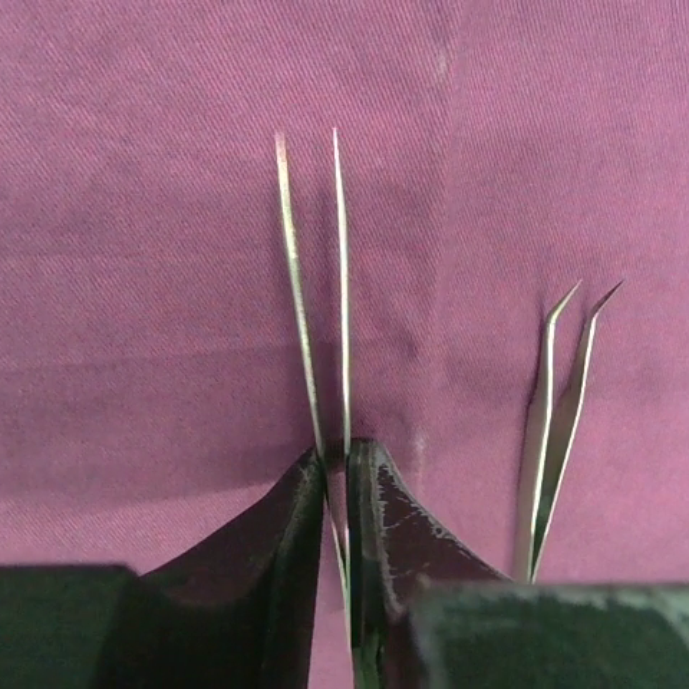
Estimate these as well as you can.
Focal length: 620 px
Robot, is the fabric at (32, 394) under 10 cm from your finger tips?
Yes.
